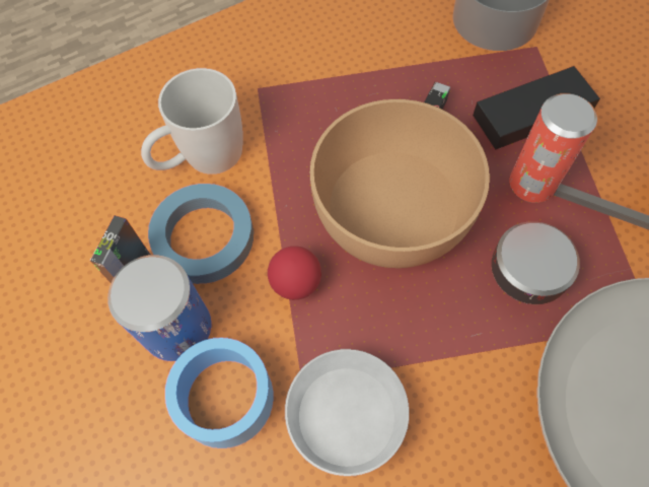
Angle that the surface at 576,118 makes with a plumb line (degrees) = 90
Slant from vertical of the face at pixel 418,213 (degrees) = 90
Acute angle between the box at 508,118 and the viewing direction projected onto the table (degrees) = 70
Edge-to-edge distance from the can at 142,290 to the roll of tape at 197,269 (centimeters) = 1.5
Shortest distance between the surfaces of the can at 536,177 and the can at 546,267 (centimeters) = 3.9
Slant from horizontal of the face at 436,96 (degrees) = 1
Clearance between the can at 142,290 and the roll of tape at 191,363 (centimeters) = 0.8
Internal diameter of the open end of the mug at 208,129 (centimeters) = 7.8
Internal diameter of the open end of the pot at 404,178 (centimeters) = 17.5
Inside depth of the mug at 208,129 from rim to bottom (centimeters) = 9.5
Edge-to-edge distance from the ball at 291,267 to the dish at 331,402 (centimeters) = 6.6
